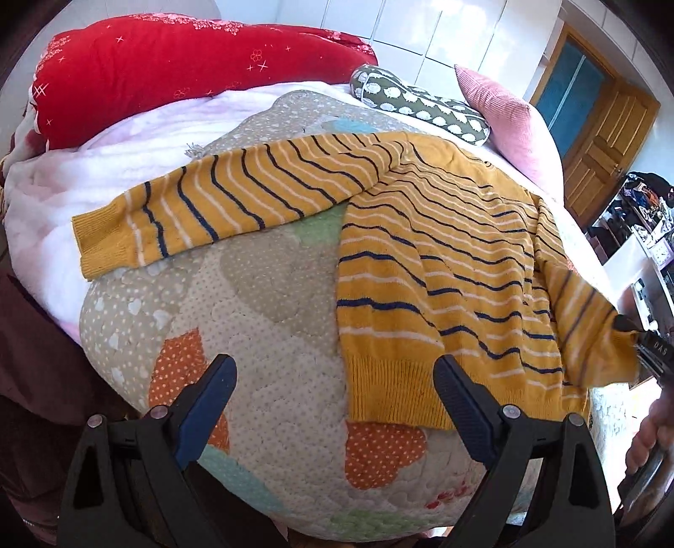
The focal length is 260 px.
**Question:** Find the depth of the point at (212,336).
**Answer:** 15.4 centimeters.

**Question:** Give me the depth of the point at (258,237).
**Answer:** 20.9 centimeters.

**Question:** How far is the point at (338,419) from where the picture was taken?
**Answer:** 14.8 centimeters.

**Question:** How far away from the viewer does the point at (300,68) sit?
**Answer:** 50.0 centimeters.

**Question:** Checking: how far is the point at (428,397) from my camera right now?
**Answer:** 15.0 centimeters.

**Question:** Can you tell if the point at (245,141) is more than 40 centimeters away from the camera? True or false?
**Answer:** False.

